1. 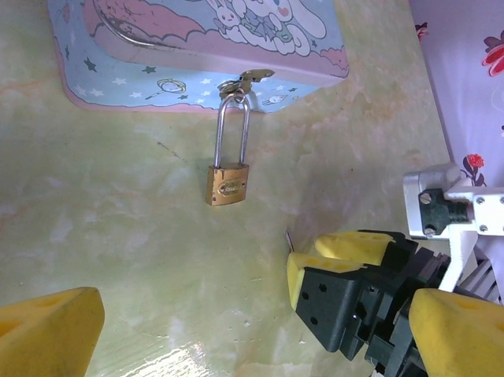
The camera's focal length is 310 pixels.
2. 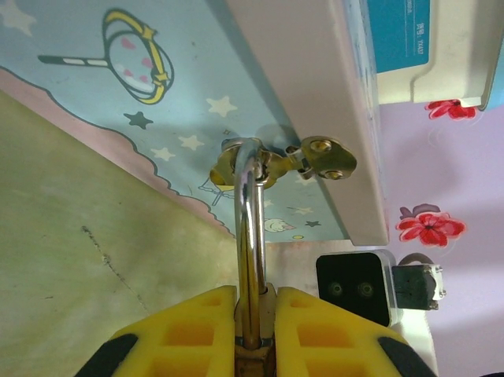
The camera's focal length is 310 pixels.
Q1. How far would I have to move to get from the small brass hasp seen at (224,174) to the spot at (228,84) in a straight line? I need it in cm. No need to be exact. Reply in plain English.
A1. 3 cm

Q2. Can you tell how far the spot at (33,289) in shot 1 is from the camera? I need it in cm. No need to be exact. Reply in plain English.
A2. It's 14 cm away.

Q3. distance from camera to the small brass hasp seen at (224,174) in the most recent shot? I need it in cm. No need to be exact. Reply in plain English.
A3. 9 cm, roughly.

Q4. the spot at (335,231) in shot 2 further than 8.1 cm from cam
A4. yes

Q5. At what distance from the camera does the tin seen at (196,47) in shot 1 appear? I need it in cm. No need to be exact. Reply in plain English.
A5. Roughly 14 cm from the viewpoint.

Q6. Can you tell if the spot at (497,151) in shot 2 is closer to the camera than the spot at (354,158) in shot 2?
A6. no

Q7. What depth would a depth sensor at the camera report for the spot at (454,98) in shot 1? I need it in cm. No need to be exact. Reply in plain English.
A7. Somewhere near 62 cm.

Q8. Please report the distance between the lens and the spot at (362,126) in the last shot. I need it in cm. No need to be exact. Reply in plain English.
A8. It's about 7 cm away.

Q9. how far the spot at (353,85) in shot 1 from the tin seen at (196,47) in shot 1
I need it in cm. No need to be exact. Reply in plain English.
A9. About 30 cm, straight-line.

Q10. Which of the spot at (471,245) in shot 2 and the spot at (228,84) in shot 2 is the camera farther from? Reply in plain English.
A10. The spot at (471,245) in shot 2, by depth.

